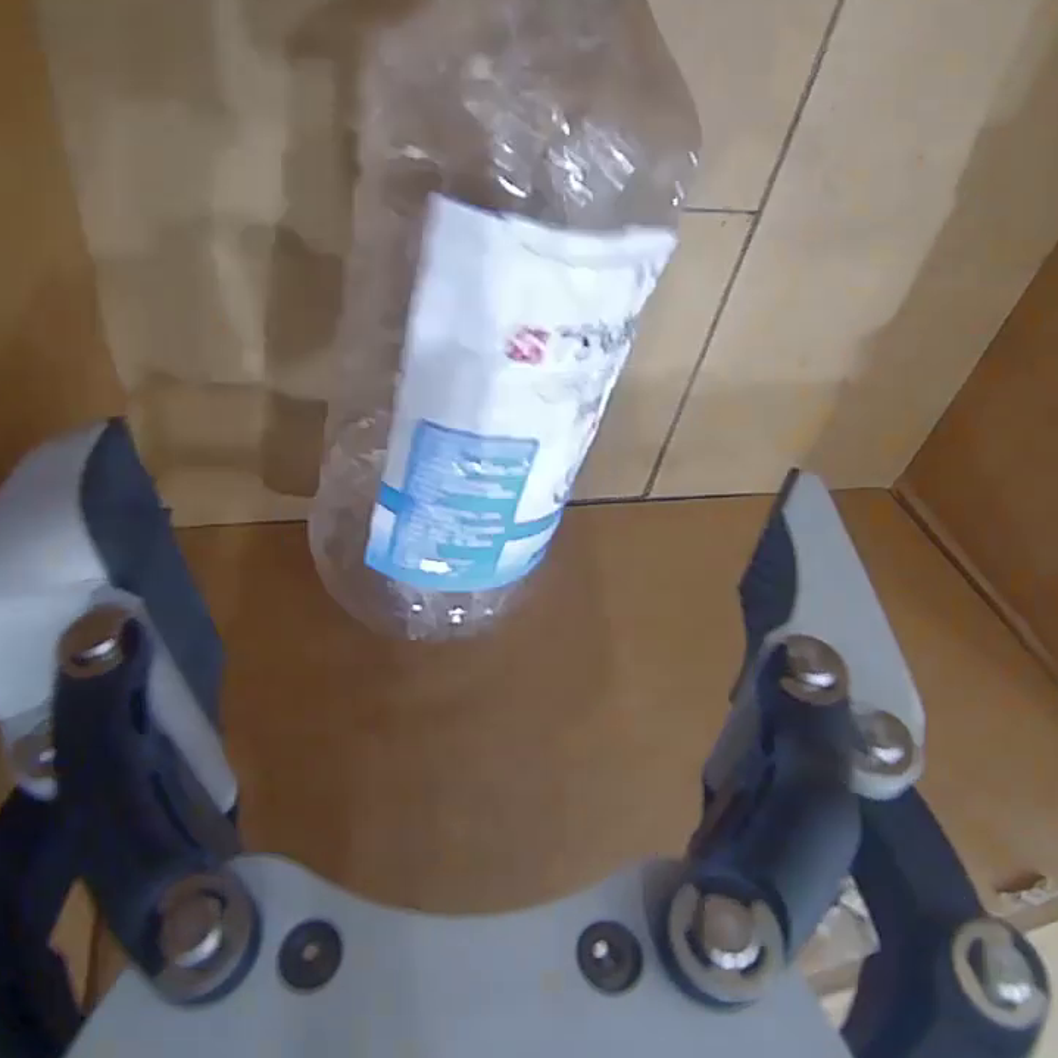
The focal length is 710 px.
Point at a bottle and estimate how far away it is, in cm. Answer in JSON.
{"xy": [529, 136], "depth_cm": 11.7}
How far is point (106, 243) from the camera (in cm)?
16.9
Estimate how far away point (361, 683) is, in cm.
19.5
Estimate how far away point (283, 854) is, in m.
0.159
